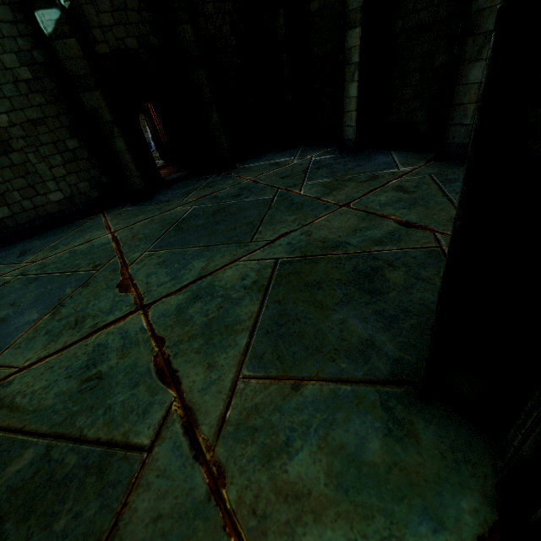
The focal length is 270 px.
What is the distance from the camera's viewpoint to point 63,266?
5.89 m

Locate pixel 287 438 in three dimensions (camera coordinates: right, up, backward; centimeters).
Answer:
(14, -138, -222)

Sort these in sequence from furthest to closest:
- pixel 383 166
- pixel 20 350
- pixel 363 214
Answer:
pixel 383 166, pixel 363 214, pixel 20 350

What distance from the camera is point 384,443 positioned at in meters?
2.06

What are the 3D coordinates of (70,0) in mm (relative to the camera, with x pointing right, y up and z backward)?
(-5280, 7133, -7145)

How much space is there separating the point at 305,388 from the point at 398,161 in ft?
23.0

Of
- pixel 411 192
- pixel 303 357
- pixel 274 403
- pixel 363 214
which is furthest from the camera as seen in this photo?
pixel 411 192

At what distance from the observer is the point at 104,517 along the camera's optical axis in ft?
6.63

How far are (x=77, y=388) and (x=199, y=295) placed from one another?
5.87 feet

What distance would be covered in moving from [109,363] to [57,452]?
0.97 meters

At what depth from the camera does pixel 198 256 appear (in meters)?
5.08

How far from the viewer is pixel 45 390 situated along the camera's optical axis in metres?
3.13

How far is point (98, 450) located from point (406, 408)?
2720 mm

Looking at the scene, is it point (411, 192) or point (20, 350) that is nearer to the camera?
point (20, 350)

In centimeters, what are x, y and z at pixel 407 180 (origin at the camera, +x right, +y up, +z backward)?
(309, 203, -611)

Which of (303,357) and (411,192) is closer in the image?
(303,357)

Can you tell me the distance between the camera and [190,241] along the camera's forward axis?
570 centimetres

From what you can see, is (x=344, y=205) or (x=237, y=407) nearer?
(x=237, y=407)

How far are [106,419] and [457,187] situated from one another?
22.1ft

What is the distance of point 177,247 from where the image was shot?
5.59m

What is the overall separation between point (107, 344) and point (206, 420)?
1951 millimetres

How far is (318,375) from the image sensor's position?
103 inches

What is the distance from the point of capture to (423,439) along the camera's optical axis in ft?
6.66
